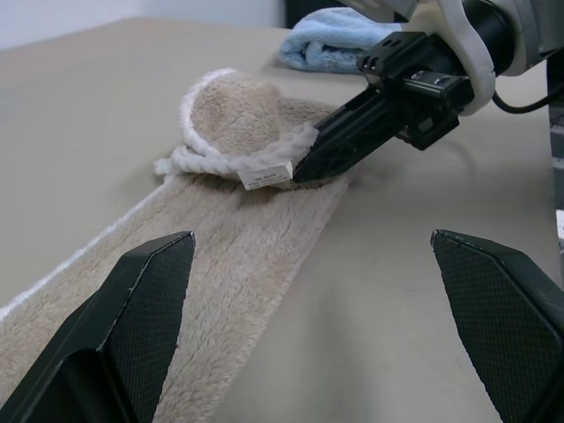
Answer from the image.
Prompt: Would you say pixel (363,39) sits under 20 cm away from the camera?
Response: No.

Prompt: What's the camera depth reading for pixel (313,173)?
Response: The distance between the camera and pixel (313,173) comes out to 20 cm.

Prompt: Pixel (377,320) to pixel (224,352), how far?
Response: The real-world distance between pixel (377,320) and pixel (224,352) is approximately 7 cm.

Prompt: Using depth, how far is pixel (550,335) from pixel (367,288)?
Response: As the crow flies, pixel (550,335) to pixel (367,288) is 11 cm.

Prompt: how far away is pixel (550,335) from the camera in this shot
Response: The estimated depth of pixel (550,335) from the camera is 6 cm.

